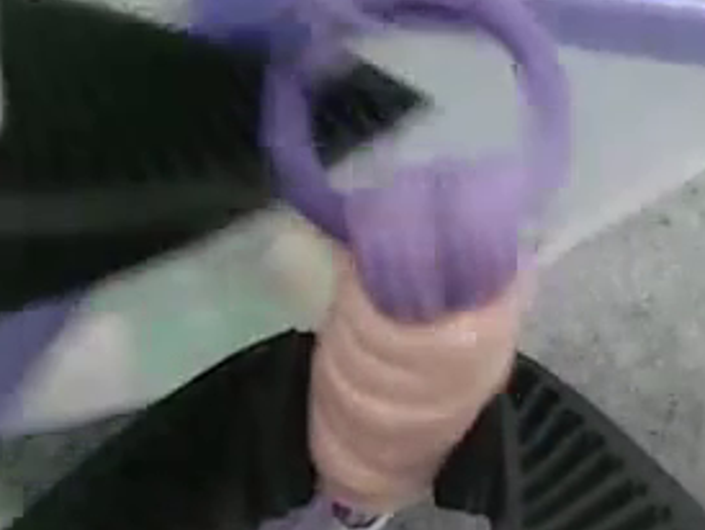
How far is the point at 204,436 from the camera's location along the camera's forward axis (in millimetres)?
110

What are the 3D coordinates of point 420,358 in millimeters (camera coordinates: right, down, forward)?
(6, 8, 104)

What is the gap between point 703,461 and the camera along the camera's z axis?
336 mm

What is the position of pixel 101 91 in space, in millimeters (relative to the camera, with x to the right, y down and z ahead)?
(-21, -15, 98)

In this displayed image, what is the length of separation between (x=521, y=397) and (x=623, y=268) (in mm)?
254

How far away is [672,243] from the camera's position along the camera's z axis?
0.367 metres

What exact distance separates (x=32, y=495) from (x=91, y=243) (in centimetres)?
20.4

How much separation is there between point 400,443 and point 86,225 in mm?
37

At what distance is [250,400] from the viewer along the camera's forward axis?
0.115 meters

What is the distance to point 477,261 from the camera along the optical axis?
9.9 cm

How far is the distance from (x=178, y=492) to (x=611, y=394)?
252 millimetres

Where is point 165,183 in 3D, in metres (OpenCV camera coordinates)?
(-0.016, -0.007, 0.102)

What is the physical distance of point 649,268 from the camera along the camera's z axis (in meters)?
0.361

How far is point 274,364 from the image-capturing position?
121mm

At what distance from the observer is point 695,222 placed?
37.3cm

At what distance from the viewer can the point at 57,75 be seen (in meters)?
0.094
